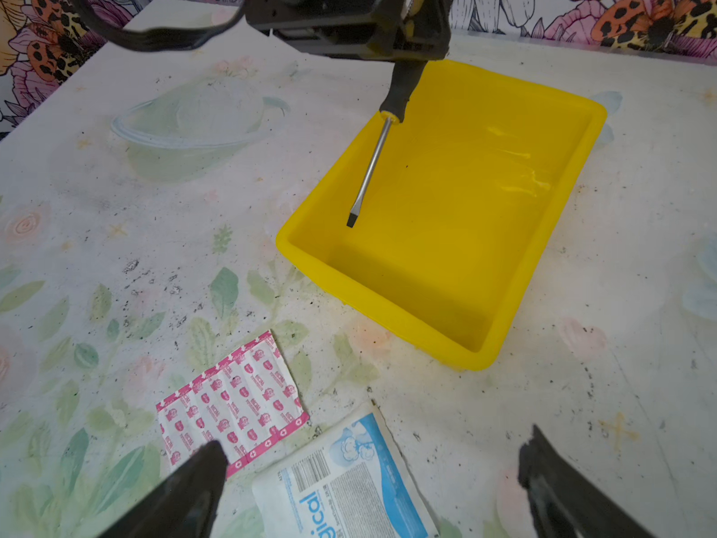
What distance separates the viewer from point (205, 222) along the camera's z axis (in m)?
0.350

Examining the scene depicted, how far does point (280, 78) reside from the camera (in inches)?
17.13

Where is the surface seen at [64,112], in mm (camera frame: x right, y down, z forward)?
(-445, -223, 492)

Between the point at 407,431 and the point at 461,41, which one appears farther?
the point at 461,41

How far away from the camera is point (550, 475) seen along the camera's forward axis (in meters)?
0.071

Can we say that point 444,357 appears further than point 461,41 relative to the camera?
No

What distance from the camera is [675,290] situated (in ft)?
0.773

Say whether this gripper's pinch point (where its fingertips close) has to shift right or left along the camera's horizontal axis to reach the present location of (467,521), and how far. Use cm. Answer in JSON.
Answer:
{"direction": "right", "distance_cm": 7.2}

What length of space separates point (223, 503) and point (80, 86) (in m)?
0.625

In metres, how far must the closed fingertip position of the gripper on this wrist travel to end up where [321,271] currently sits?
0.136

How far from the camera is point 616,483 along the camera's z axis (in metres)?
0.191

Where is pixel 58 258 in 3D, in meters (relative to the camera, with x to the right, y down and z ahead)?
(-0.344, -0.011, 0.365)

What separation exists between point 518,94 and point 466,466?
0.296 metres

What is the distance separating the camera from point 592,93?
1.110 feet

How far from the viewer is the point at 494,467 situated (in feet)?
0.681

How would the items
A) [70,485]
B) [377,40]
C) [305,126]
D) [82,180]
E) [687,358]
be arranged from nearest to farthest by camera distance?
[377,40]
[687,358]
[70,485]
[305,126]
[82,180]

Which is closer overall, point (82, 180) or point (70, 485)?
point (70, 485)

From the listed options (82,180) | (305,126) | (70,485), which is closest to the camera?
(70,485)

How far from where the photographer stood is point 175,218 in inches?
14.17

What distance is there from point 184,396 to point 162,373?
0.034 meters

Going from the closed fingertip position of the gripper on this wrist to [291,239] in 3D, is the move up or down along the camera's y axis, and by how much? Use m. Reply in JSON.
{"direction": "up", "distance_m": 0.075}

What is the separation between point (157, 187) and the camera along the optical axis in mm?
386

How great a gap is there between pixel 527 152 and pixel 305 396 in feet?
1.006

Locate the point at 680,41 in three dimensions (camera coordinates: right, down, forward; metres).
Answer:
(0.393, -0.260, 0.356)

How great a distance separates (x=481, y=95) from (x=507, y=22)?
9.17 inches

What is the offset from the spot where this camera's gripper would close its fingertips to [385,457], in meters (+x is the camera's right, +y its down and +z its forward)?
(0.016, 0.078, 0.126)

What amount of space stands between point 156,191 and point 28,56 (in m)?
0.433
